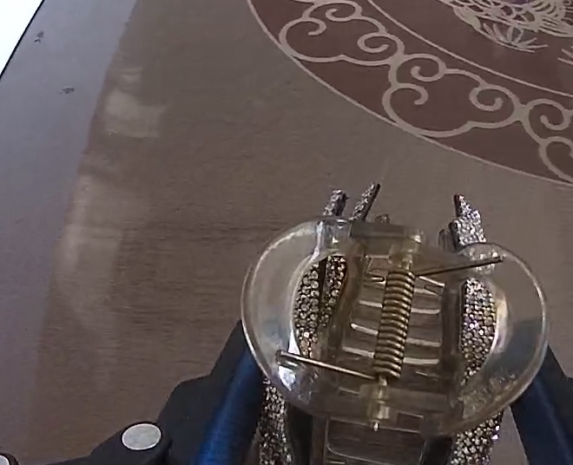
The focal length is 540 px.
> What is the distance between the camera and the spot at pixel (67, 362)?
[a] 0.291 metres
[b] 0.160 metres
b
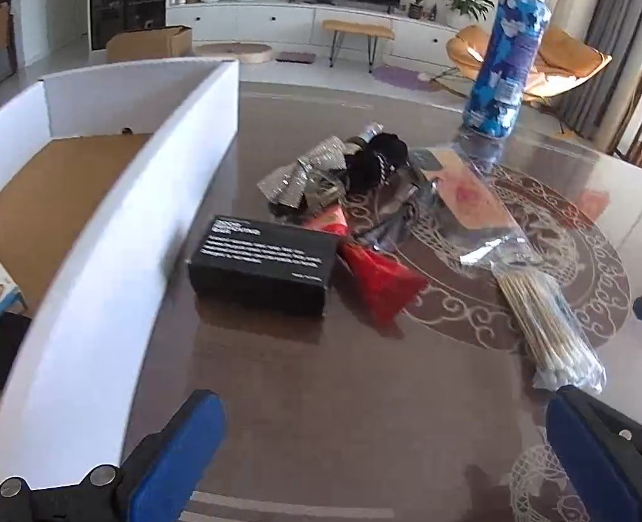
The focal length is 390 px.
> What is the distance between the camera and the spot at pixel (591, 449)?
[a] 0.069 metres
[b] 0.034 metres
a
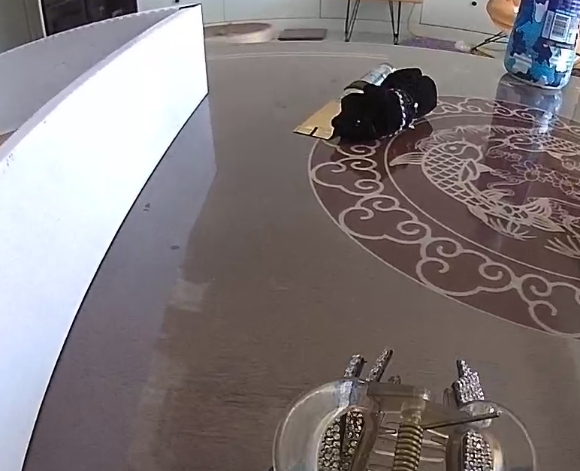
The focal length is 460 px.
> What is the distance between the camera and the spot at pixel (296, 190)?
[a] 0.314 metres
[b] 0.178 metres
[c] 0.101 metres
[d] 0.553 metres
a
